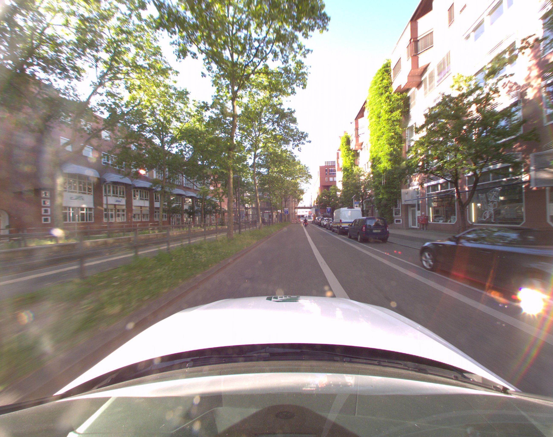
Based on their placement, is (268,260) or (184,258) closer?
(184,258)

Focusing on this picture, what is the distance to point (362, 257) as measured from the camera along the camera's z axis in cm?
782

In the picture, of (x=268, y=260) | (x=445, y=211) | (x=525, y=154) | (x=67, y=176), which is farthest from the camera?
(x=67, y=176)

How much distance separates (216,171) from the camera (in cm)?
1162

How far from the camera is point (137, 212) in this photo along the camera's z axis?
38115mm

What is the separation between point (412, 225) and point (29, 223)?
1683 inches

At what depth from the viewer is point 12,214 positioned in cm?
2155

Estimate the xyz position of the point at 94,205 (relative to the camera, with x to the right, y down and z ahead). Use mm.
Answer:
(-27073, -1710, 30069)

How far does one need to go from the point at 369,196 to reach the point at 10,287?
33.5 m

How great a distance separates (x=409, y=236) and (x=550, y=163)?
7.16 meters

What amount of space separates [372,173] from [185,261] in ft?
89.4

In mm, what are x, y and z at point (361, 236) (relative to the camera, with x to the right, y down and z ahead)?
(4915, 1145, 12481)

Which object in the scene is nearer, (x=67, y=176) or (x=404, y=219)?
(x=404, y=219)

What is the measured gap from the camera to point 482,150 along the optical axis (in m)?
9.69

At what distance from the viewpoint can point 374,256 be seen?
8.06 meters

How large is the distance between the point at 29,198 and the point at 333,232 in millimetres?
33570

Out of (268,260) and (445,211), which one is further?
(445,211)

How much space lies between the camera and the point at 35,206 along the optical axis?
23.4 meters

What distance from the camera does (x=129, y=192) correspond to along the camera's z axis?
36.4 metres

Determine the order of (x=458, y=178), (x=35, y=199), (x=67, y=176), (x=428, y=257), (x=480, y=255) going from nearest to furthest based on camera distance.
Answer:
1. (x=480, y=255)
2. (x=428, y=257)
3. (x=458, y=178)
4. (x=35, y=199)
5. (x=67, y=176)

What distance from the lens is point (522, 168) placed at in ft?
38.5

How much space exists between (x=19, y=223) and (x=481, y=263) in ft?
120

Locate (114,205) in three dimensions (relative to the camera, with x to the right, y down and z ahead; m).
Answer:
(-26.83, -1.94, 33.53)
